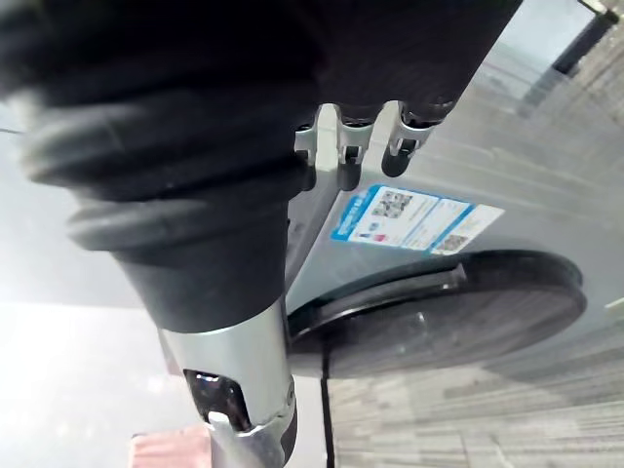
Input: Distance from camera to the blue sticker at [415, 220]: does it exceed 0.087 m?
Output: yep
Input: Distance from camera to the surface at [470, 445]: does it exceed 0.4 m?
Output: yep
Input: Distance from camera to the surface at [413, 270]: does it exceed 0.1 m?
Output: yep
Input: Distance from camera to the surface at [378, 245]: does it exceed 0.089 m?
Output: yep
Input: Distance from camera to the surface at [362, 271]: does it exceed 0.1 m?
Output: yep
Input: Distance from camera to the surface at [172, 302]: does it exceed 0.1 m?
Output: nope
